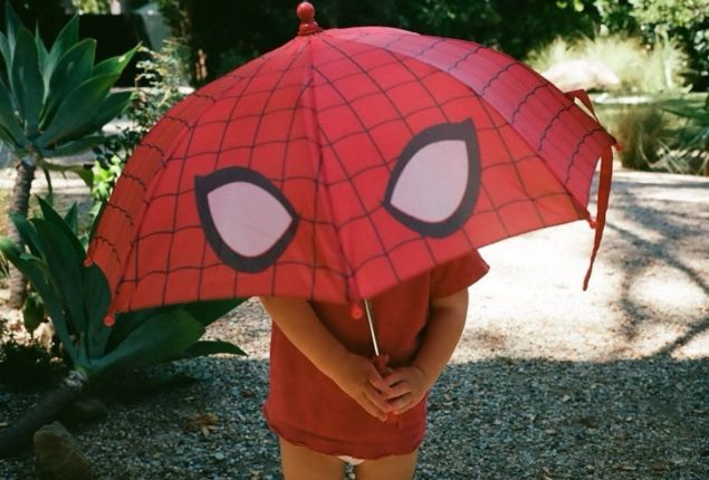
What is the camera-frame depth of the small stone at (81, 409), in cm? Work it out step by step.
Edge pixels: (61, 415), (107, 410)
Physical size parallel to the image plane ≈ 16.3 cm
Size in the image = √((107 − 61)² + (415 − 410)²) = 46 px
Focal length ≈ 870 px
Distance = focal length × physical size / size in the image = 870 × 16.3 / 46 = 308.3 cm
